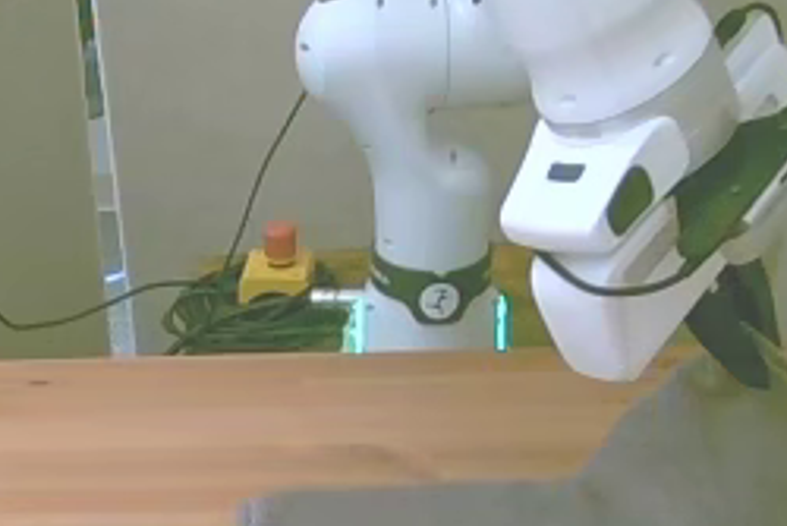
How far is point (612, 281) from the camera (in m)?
0.597
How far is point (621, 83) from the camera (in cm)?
56.3
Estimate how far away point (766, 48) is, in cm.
63.2
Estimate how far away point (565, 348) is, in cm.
63.5
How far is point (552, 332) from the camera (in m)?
0.633
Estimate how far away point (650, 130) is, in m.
0.571
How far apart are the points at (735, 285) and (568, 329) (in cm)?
12.0
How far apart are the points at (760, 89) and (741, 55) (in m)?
0.020
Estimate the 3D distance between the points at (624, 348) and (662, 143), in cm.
10.1
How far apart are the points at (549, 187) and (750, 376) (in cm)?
19.5
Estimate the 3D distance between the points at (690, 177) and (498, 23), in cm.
12.3
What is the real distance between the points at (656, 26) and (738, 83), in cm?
9.8
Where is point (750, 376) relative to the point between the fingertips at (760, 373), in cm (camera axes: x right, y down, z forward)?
-1.0, 0.2, -1.1
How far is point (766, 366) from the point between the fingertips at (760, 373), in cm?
1.6
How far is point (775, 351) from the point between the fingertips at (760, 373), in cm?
1.8
